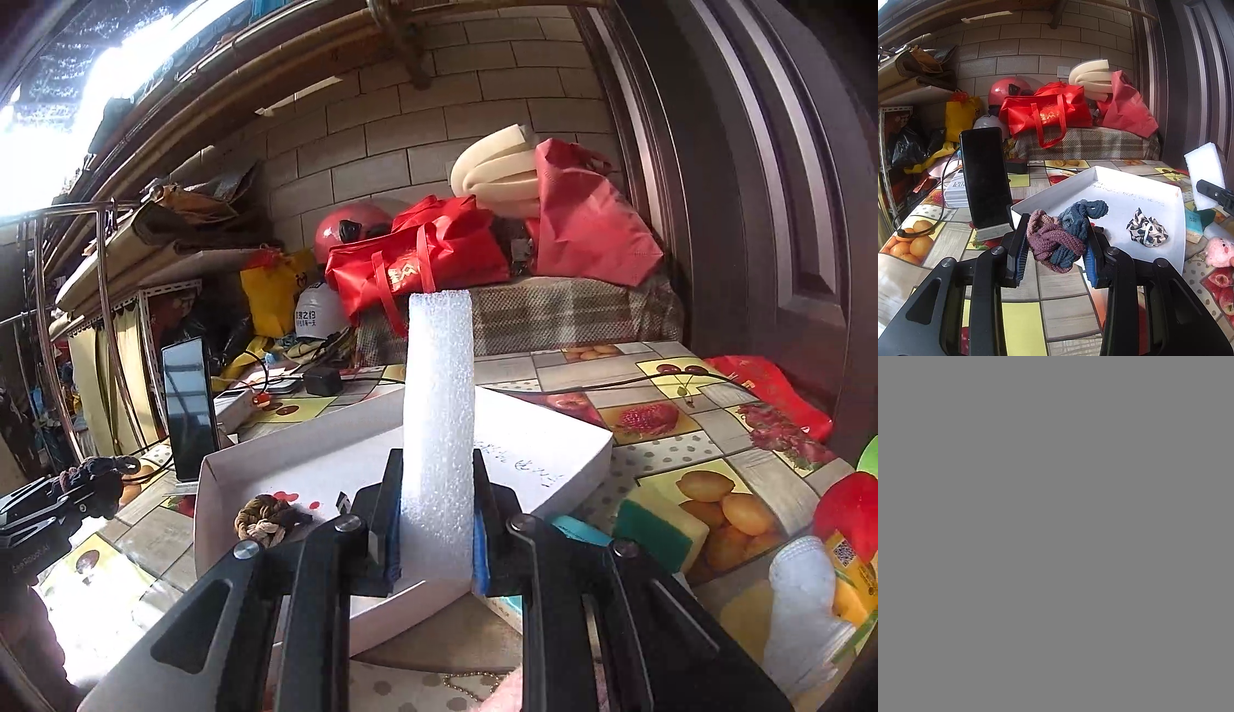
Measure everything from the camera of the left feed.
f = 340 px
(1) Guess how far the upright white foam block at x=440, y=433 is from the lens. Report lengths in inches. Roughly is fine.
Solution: 4 inches
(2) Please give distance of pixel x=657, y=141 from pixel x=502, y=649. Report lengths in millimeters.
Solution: 931 millimeters
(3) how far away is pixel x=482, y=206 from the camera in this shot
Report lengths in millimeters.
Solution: 742 millimeters
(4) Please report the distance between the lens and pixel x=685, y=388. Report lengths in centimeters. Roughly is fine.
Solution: 36 centimeters
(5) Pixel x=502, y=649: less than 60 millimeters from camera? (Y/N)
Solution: N
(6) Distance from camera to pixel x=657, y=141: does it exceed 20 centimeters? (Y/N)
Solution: Y
